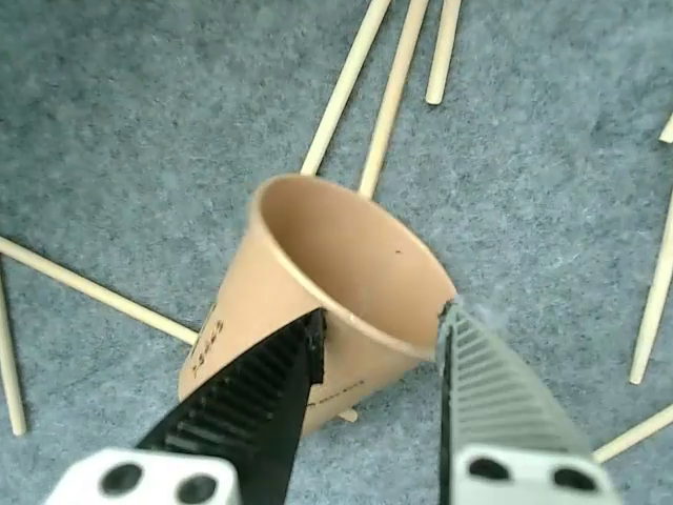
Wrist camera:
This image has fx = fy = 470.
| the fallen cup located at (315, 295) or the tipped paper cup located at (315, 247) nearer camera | the fallen cup |
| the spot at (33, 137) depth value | 0.173 m |
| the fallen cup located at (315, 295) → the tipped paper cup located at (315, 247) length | 0.046 m |
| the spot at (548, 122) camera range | 0.165 m |
